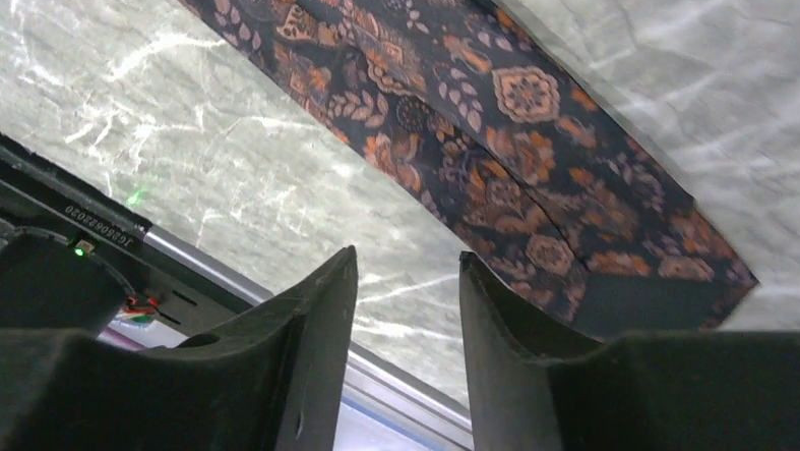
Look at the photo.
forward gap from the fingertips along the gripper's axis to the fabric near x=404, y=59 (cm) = 2.9
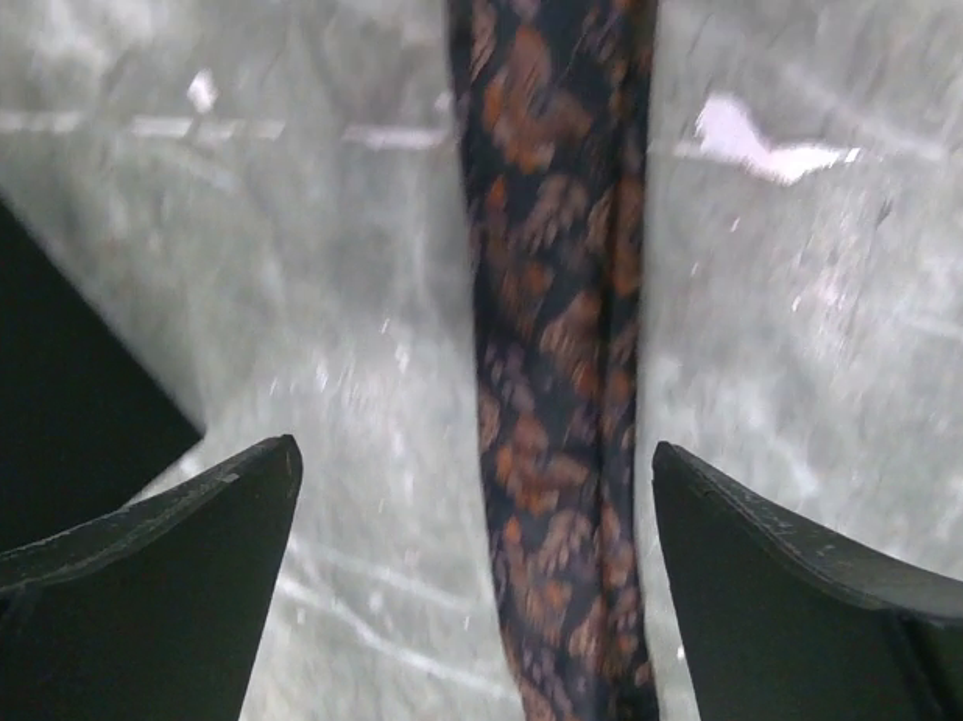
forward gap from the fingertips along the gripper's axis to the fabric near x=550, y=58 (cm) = 6.7
